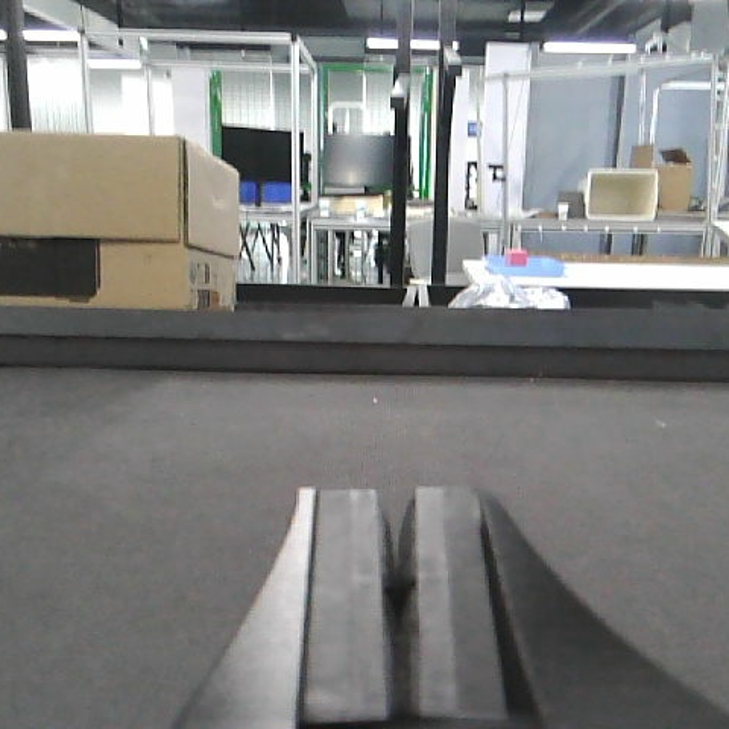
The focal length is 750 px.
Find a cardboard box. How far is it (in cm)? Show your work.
Location: (22, 216)
Opposite edges: (71, 304), (76, 136)
Span in pixels = √((76 - 71)² + (304 - 136)²) = 168 px
Real span ≈ 20.8 cm
Distance from the camera = focal length · real span / span in pixels = 750 · 20.8 / 168 = 92.9 cm
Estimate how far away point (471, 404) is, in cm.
81.4
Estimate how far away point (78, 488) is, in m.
0.591
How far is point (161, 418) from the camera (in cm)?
76.4
